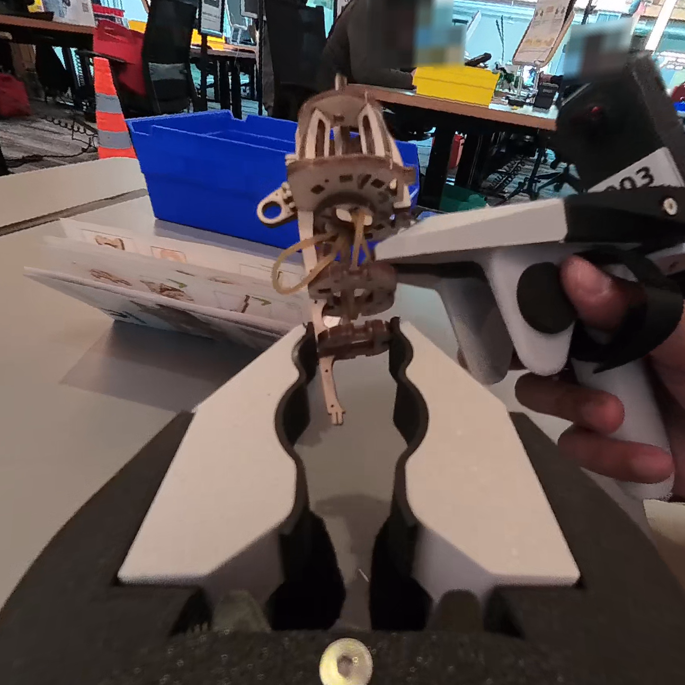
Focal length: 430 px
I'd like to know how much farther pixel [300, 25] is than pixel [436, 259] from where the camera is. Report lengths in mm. 1998 mm.
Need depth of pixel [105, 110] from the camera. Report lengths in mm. 1686 mm.
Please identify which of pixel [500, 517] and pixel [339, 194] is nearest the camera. Pixel [500, 517].
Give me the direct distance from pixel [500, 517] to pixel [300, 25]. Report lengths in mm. 2588 mm.
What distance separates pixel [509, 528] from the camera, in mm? 68 mm.
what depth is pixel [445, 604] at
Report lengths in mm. 57 mm.
